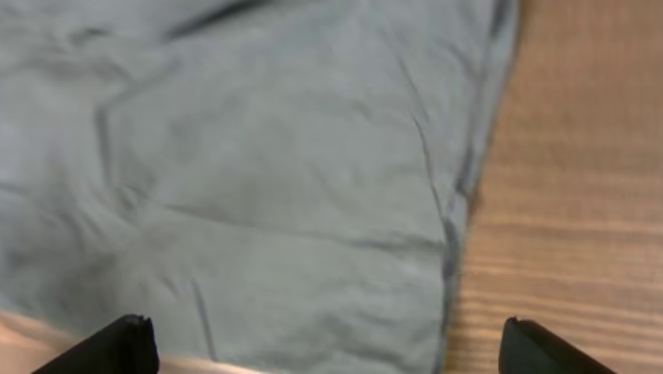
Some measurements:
State how much farther from the camera the spot at 368,90 is than the spot at 144,371. [cm] A rough figure will do.
Answer:
20
checking depth order, the spot at 80,235 or the spot at 366,353 nearer the camera?
Answer:
spot at 366,353
How far away does the spot at 393,125 sit from the point where this was shot? [cm] A rough figure will do.
Answer:
29
